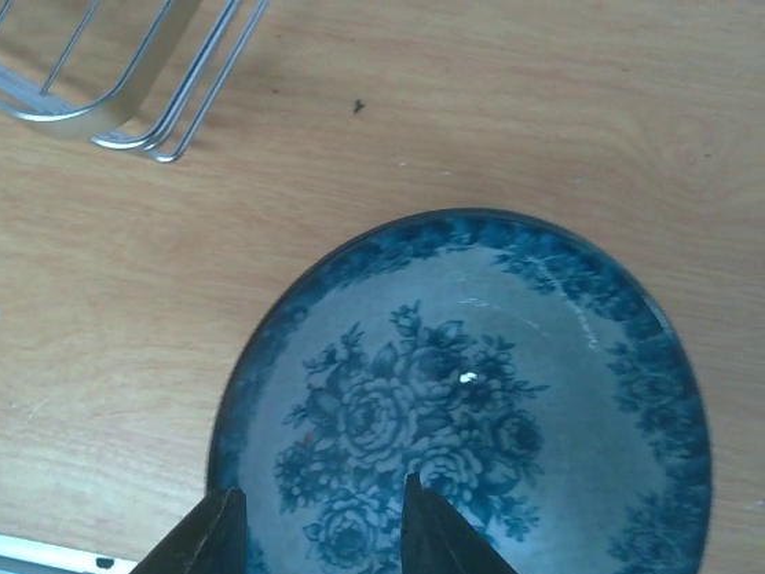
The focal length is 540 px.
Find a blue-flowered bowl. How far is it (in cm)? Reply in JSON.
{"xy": [469, 350], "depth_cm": 15.9}
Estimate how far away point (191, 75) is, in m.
0.234
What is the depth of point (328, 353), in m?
0.146
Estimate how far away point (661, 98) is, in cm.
23.5
